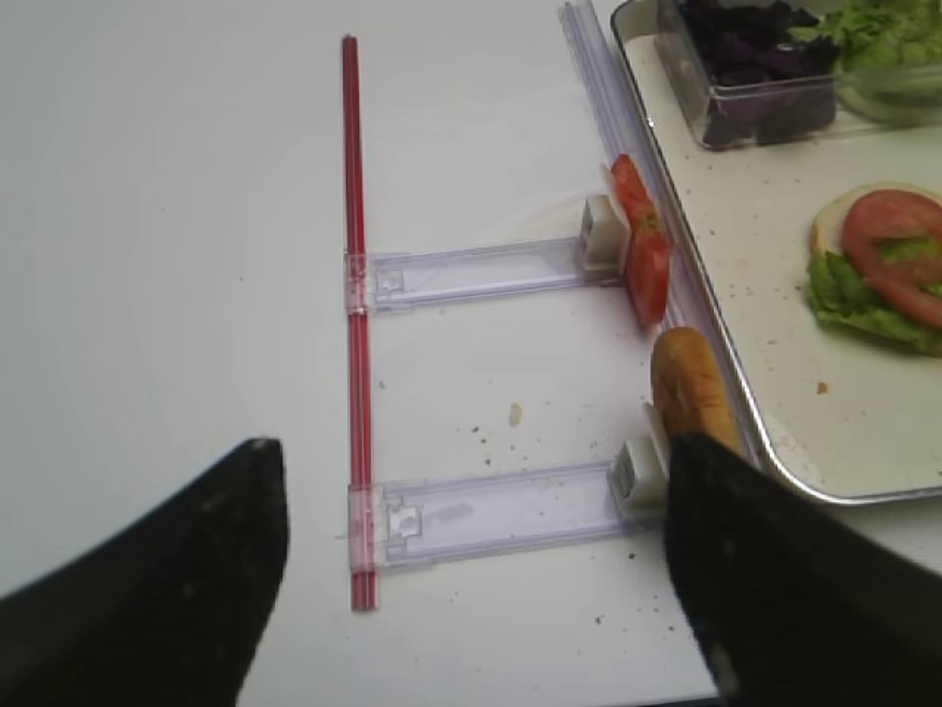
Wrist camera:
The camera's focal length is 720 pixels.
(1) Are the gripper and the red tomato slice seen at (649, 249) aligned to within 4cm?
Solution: no
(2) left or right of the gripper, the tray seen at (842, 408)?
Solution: right
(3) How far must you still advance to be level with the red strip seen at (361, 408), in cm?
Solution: 22.1cm
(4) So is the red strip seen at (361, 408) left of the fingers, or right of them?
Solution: left
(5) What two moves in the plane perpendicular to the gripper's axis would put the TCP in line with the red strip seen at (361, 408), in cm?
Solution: left by 5.5cm, down by 10.5cm
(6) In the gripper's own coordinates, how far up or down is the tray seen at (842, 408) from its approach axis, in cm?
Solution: down by 9.9cm
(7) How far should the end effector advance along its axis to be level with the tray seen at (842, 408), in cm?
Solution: 20.7cm
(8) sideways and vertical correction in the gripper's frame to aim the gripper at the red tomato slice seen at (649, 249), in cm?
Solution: right by 8.7cm, down by 2.6cm
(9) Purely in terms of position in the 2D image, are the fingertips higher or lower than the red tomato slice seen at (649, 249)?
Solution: lower
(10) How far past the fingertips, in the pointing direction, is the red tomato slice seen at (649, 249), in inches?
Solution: 9.2in
